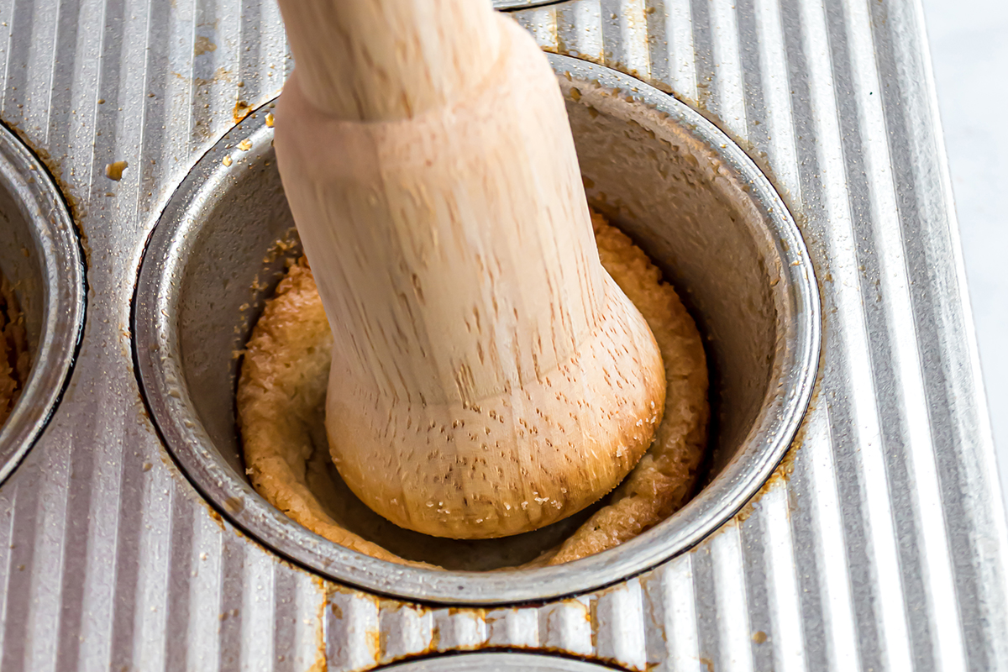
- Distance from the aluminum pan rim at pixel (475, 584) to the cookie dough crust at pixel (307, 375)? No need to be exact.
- 4 cm
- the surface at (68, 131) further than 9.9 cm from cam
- yes
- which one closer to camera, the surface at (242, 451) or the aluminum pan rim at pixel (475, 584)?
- the aluminum pan rim at pixel (475, 584)
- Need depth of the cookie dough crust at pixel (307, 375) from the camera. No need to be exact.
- 15 cm
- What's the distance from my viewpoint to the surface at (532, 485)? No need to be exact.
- 13 cm
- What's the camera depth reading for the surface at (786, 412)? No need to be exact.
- 13 cm
